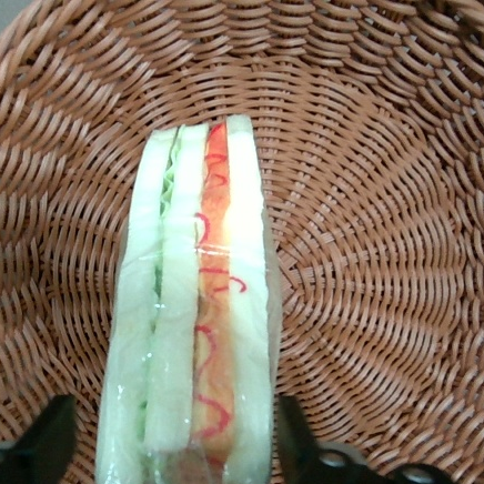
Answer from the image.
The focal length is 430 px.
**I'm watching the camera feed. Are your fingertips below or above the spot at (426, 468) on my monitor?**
above

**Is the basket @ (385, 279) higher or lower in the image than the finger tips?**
higher

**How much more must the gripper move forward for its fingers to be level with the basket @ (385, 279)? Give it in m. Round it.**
about 0.06 m

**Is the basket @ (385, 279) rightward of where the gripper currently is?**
yes

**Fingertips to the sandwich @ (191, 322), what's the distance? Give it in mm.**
about 49 mm

